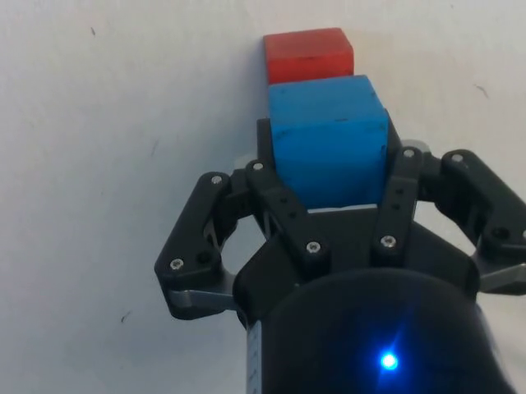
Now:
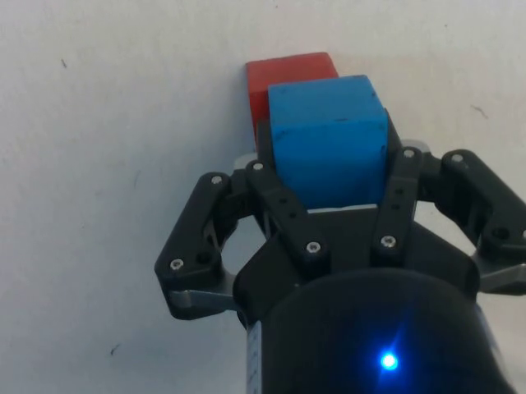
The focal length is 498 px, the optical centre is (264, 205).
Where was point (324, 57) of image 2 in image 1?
[337, 32]
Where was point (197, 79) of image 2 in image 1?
[217, 50]
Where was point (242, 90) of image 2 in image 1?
[258, 62]
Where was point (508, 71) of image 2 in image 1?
[509, 52]
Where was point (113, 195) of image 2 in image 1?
[131, 162]
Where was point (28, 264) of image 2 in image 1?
[47, 228]
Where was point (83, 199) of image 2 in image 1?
[103, 164]
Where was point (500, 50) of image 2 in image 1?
[503, 32]
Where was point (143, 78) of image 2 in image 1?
[166, 47]
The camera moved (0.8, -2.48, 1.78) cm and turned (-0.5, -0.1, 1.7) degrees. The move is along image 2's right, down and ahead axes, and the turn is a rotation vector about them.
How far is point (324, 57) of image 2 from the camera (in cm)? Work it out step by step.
In image 1: (337, 32)
Lens distortion: small
With the camera's turn undone = (337, 32) rotated by (0.5, 0.1, -1.7) degrees = (333, 25)
Disparity in y = 25 - 57 = -32 px
Pixels from centre = 25 - 205 = -180 px
Depth = (focal length * move down - pixels from centre * move ahead) / disparity = (498 * (-2.48) - (-180) * 1.78) / (-32) = (-1235.04 - (-320.4)) / (-32) = -914.64 / (-32) = 28.6 cm
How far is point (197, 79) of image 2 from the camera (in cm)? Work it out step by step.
In image 1: (217, 50)
Lens distortion: small
With the camera's turn undone = (217, 50) rotated by (0.5, 0.1, -1.7) degrees = (213, 47)
Disparity in y = 47 - 79 = -32 px
Pixels from centre = 47 - 205 = -158 px
Depth = (focal length * move down - pixels from centre * move ahead) / disparity = (498 * (-2.48) - (-158) * 1.78) / (-32) = (-1235.04 - (-281.24)) / (-32) = -953.8 / (-32) = 29.8 cm
